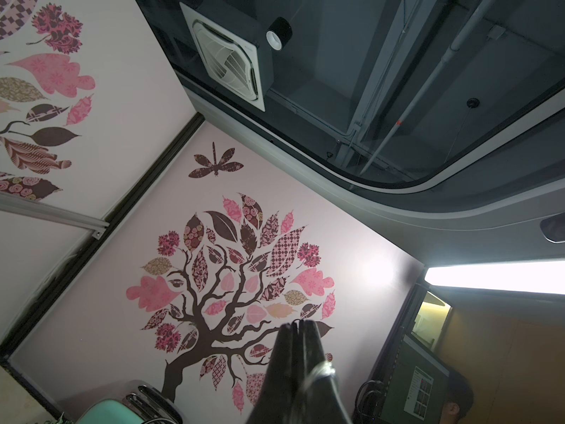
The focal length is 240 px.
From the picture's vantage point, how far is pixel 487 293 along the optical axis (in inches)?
22.23

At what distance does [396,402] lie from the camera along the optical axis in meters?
0.644

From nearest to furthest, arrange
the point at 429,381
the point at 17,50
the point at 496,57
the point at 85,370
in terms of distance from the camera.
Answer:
the point at 17,50, the point at 429,381, the point at 85,370, the point at 496,57

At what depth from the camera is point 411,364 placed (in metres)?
0.687

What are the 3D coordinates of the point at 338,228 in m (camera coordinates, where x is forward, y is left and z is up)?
(0.891, -0.213, -0.056)

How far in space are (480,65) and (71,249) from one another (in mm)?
2914

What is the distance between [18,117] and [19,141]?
0.055 m

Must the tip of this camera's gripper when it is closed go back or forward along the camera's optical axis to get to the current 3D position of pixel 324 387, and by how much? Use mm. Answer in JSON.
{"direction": "back", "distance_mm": 32}

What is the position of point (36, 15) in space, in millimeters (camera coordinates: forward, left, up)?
(458, 464, 348)

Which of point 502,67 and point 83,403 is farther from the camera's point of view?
point 502,67

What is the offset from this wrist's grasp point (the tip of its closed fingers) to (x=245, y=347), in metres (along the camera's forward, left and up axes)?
(0.709, 0.126, -0.370)

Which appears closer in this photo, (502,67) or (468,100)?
(502,67)

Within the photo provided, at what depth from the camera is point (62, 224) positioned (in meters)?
0.766

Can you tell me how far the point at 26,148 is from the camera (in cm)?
57.5

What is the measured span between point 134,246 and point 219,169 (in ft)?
1.309

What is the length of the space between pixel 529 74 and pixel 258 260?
2513 millimetres

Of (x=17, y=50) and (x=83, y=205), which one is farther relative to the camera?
(x=83, y=205)

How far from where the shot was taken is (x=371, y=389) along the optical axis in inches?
27.78

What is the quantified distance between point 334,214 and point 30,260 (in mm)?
974

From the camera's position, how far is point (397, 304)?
0.834 meters

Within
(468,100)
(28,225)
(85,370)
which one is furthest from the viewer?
(468,100)

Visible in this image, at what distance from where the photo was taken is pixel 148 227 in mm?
899

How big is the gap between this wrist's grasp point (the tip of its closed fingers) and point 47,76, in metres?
0.740

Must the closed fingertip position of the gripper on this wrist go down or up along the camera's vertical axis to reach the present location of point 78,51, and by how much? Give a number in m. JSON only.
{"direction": "up", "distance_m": 0.386}

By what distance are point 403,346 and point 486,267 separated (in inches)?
11.62

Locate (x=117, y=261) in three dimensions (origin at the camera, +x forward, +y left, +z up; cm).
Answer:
(87.4, 58.3, -16.2)

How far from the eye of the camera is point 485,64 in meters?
1.862
